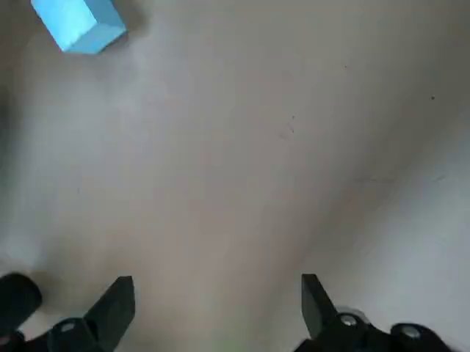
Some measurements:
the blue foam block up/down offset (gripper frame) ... 20.2 centimeters up.
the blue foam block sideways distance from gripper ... 16.1 centimeters to the left.
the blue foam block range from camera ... 31.1 centimeters.
